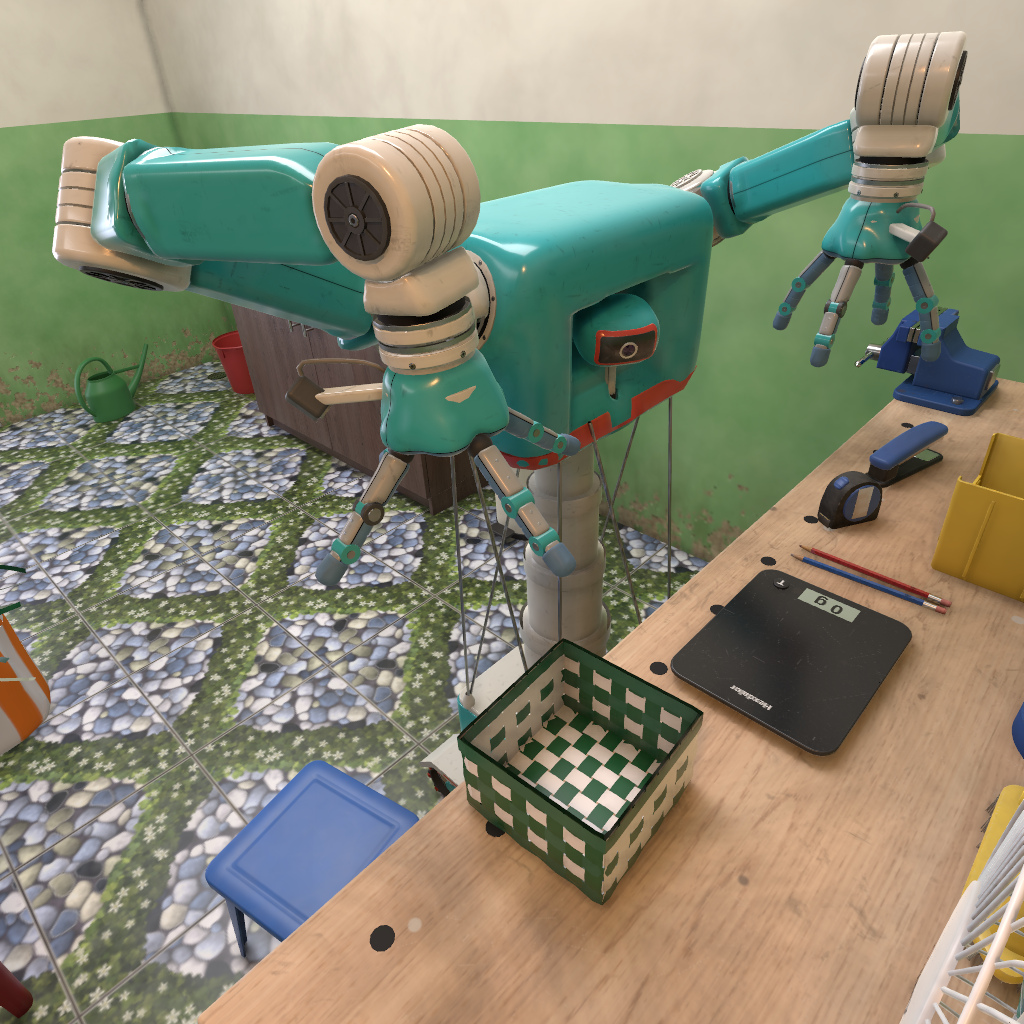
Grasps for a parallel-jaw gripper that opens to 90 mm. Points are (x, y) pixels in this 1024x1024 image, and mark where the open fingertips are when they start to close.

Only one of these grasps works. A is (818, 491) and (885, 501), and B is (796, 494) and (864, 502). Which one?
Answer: A

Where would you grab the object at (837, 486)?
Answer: [[816, 487], [889, 505]]

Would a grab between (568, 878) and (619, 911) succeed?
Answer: No

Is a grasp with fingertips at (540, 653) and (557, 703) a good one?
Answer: Yes

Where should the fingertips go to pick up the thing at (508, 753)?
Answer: [[632, 777], [684, 809]]

